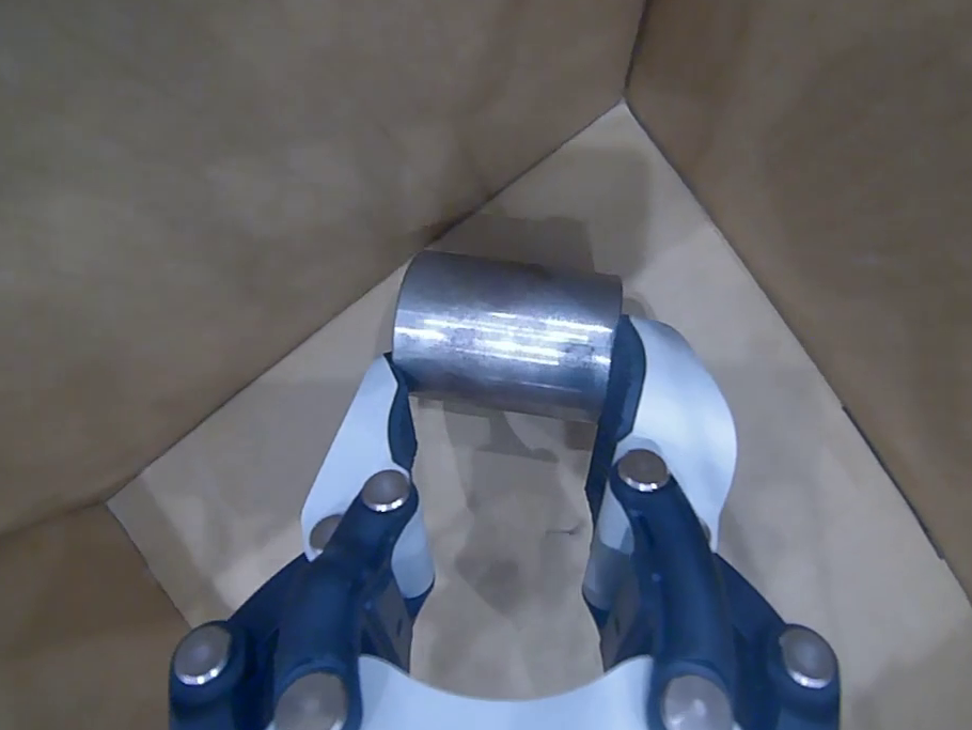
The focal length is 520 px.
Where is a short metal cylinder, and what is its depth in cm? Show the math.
Position in the image: (506, 344)
Edges: (493, 408), (515, 263)
Size in the image = √((515 - 493)² + (408 - 263)²) = 147 px
Physical size ≈ 3.7 cm
Distance from the camera = focal length × physical size / size in the image = 520 × 3.7 / 147 = 13.1 cm
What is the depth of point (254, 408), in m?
0.168
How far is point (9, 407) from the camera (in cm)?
8.9
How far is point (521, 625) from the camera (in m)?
0.165
